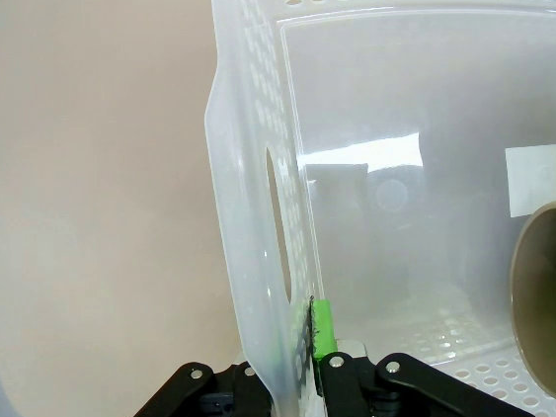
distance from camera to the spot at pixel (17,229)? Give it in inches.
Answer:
10.9 inches
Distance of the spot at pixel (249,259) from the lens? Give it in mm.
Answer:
96 millimetres
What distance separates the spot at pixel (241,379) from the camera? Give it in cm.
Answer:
9.5 centimetres
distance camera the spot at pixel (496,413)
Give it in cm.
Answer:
6.5 centimetres
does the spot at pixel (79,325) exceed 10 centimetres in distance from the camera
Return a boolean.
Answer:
True
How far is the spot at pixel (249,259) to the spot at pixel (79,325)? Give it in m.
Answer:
0.251 metres
